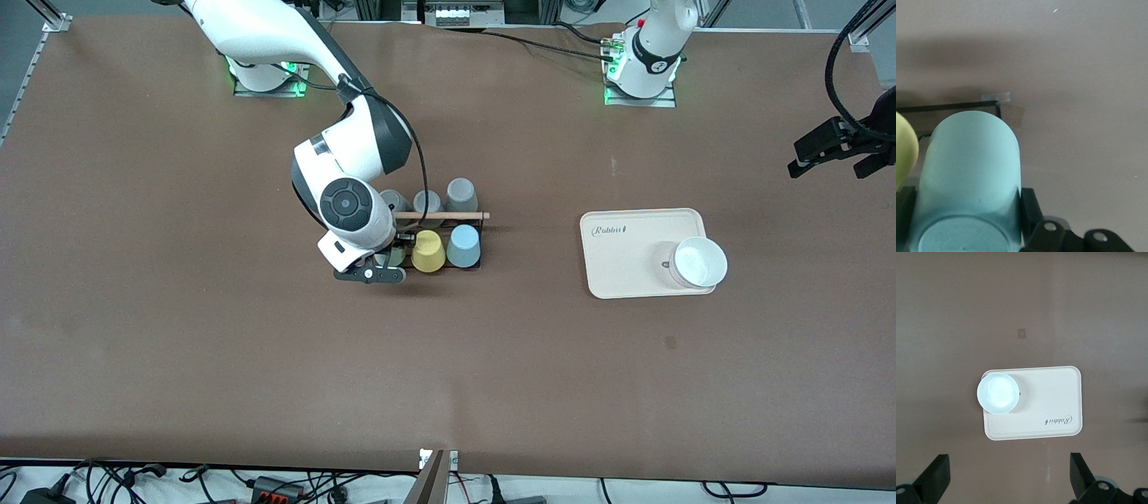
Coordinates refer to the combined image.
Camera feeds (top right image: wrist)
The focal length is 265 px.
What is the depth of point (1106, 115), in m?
0.288
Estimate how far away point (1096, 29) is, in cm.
25.9
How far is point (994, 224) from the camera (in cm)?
11.7
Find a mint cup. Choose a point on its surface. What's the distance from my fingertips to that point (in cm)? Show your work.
Where the fingertips would meet: at (969, 200), depth ≈ 16.4 cm
Mint cup: at (966, 179), depth ≈ 12.9 cm
Forward = object depth − fingertip depth = 12.9 − 16.4 = -3.5 cm
Right of the fingertips ≈ 0.1 cm
Down from the fingertips ≈ -2.3 cm
Distance = √(forward² + right² + down²) = √((-3.5)² + 0.1² + (-2.3)²) = 4.2 cm
